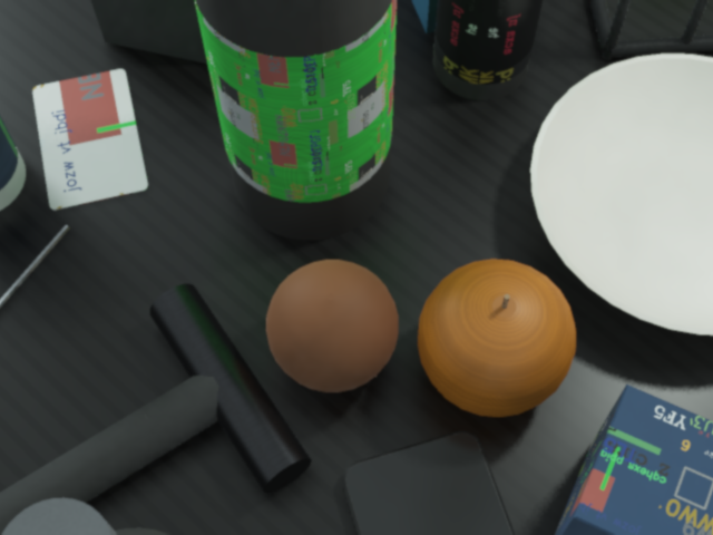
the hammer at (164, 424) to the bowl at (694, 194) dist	0.31 meters
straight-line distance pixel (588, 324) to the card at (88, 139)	0.30 meters
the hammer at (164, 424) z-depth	0.50 meters
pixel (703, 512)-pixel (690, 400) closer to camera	pixel (703, 512)
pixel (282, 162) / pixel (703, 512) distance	0.24 meters
